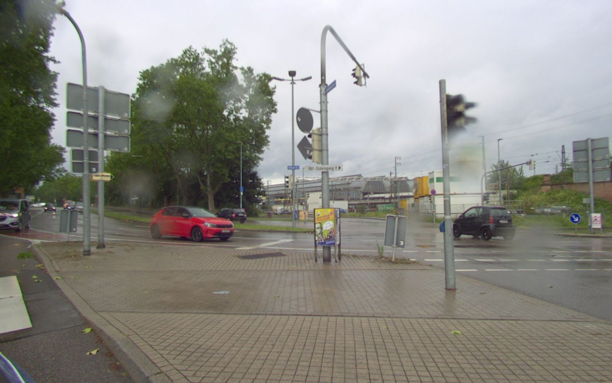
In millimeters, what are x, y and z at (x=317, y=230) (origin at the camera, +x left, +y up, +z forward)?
(-694, -2167, 21483)

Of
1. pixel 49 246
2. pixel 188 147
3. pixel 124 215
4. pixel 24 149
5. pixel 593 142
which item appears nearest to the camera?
pixel 49 246

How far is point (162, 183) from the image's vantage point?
6443 centimetres

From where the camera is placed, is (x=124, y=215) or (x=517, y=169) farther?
(x=517, y=169)

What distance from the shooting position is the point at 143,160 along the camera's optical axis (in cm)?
6381

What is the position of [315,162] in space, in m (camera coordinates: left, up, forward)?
(-0.24, 0.68, 9.12)

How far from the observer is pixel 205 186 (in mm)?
48174

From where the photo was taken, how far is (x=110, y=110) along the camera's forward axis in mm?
11692

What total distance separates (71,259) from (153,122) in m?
39.9

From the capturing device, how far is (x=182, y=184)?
183 ft

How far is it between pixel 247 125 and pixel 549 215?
3539 cm

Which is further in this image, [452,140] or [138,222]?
[138,222]

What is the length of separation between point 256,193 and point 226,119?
10148 mm

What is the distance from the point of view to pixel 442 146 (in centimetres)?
616

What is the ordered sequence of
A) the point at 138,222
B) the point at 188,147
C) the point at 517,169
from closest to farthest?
the point at 138,222 → the point at 188,147 → the point at 517,169

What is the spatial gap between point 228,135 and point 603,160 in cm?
3531

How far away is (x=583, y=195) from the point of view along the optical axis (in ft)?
148

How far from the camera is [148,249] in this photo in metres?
10.2

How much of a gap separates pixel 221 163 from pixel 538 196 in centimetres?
4174

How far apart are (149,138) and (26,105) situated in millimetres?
17989

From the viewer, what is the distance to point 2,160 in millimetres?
57788

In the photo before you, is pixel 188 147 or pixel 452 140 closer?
pixel 452 140

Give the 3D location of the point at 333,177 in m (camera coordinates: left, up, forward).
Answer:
(-3.61, 1.74, 49.33)
